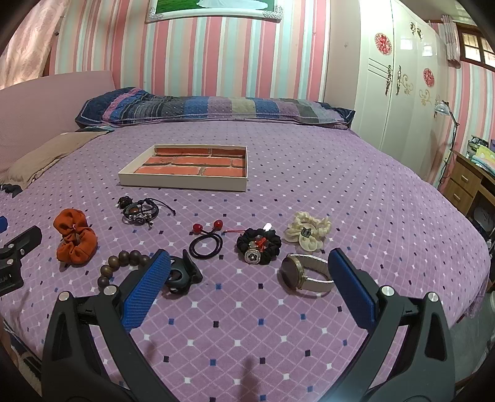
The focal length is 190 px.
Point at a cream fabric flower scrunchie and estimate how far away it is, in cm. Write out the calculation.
Location: (306, 229)
Edge pixels: (292, 222), (323, 237)
Span in pixels = sqrt((323 - 292)^2 + (237 - 222)^2) = 34 px
Real span: about 5.6 cm
Depth = focal length * real span / span in pixels = 190 * 5.6 / 34 = 31.3 cm
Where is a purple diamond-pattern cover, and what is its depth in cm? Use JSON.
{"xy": [241, 338], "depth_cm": 17.1}
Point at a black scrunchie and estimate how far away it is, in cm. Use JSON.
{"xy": [274, 245], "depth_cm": 27.1}
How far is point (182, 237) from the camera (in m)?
0.29
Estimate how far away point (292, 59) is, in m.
1.50
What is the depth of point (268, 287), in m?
0.23
